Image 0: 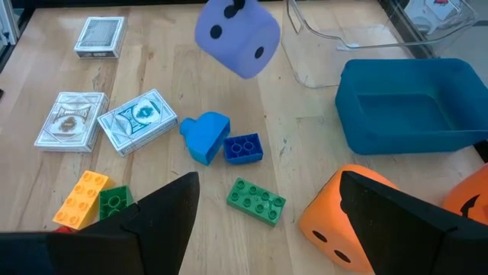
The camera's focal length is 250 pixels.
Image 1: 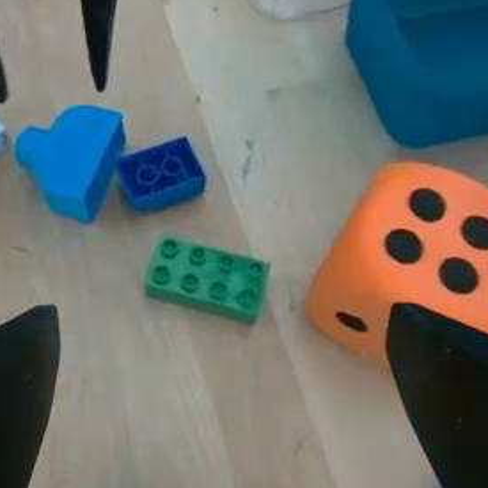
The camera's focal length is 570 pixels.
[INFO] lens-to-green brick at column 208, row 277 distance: 313 mm
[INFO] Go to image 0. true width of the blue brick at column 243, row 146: 49 mm
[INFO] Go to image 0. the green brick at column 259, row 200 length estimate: 63 mm
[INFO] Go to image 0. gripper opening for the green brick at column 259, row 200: 34 mm
